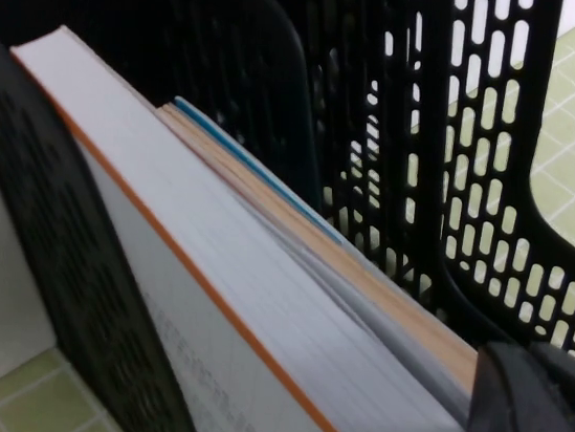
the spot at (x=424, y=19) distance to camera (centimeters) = 32
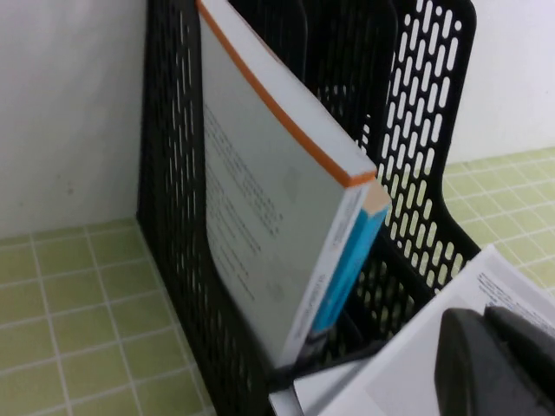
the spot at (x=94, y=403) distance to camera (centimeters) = 42
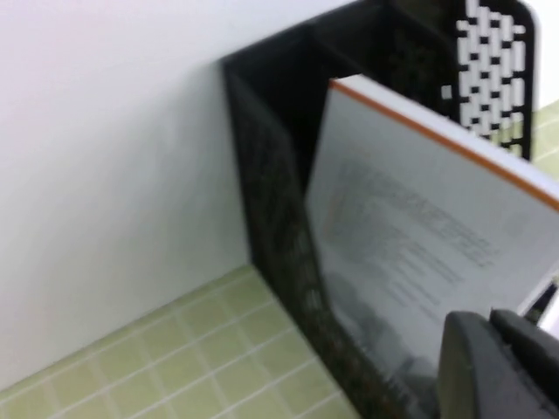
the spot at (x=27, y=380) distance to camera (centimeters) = 56
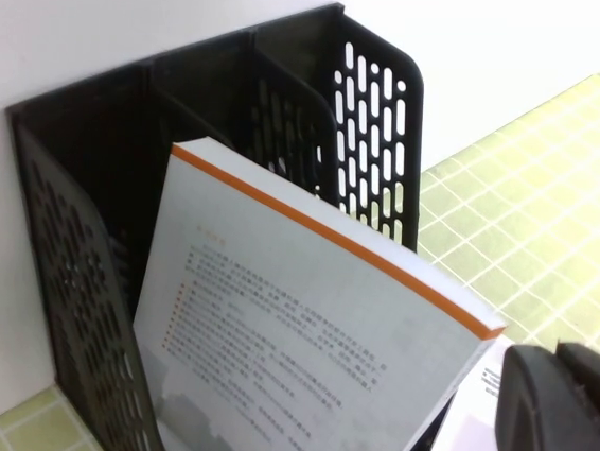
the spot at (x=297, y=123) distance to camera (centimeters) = 46
